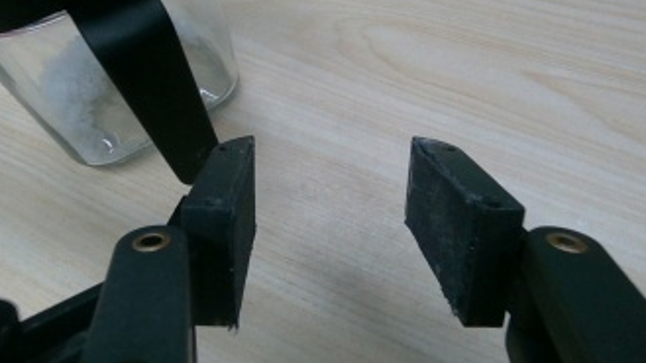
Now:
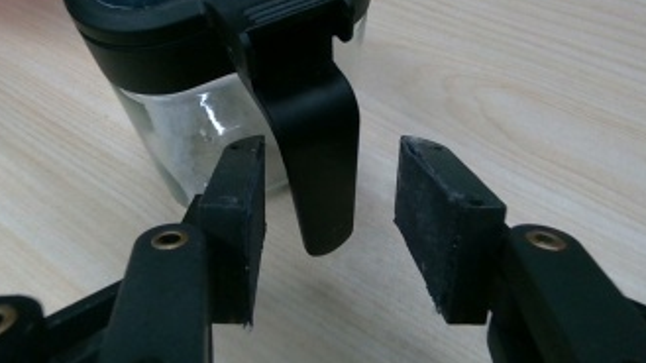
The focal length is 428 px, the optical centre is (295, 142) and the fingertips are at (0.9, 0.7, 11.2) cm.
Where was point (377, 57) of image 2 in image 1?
[272, 11]
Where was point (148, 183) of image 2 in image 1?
[49, 149]
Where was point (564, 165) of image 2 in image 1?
[445, 86]
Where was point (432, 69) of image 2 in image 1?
[325, 16]
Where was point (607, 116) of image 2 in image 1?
[487, 39]
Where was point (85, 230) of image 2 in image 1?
out of view
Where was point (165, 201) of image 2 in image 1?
[66, 163]
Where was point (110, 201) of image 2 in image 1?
[13, 169]
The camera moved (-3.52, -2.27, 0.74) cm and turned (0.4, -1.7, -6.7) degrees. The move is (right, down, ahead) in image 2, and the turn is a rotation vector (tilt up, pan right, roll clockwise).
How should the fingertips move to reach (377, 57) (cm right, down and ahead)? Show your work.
Match in image 1: (272, 11)
Lens distortion: small
Without the rotation = (272, 11) rotated by (-0.4, 1.7, 6.7) degrees = (300, 13)
Disparity in x = 300 - 377 = -77 px
Pixels from centre = 300 - 295 = 5 px
Depth = (focal length * move right - pixels from centre * move ahead) / disparity = (428 * (-3.52) - 5 * 0.74) / (-77) = (-1506.56 - 3.7) / (-77) = -1510.26 / (-77) = 19.6 cm
Right of the camera = (x - centre x) * depth / focal length = (377 - 295) * 19.6 / 428 = 3.8 cm
Down from the camera = (y - centre y) * depth / focal length = (57 - 142) * 19.6 / 428 = -3.9 cm
Offset = (right, down, depth) - fingertips = (3.8, -3.9, 19.6) - (0.9, 0.7, 11.2) = (2.9, -4.6, 8.4) cm
If I closed now, would that point be between the fingertips? no
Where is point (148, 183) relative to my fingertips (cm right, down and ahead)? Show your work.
Match in image 1: (49, 149)
Lens distortion: small
Without the rotation = (49, 149) rotated by (-0.4, 1.7, 6.7) degrees = (66, 124)
Disparity in x = 66 - 148 = -82 px
Pixels from centre = 66 - 295 = -229 px
Depth = (focal length * move right - pixels from centre * move ahead) / disparity = (428 * (-3.52) - (-229) * 0.74) / (-82) = (-1506.56 - (-169.46)) / (-82) = -1337.1 / (-82) = 16.3 cm
Right of the camera = (x - centre x) * depth / focal length = (148 - 295) * 16.3 / 428 = -5.6 cm
Down from the camera = (y - centre y) * depth / focal length = (183 - 142) * 16.3 / 428 = 1.6 cm
Offset = (right, down, depth) - fingertips = (-5.6, 1.6, 16.3) - (0.9, 0.7, 11.2) = (-6.5, 0.9, 5.1) cm
If I closed now, would that point be between the fingertips? no
